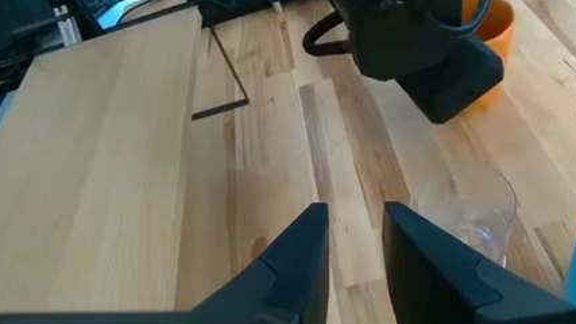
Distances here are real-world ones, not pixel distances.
The direct distance between point (559, 216) and point (337, 93) works out to 27.8 cm.
Point (416, 278) sits 7.9 cm from the camera.
The distance from the camera to point (559, 216) is 35.6 cm.
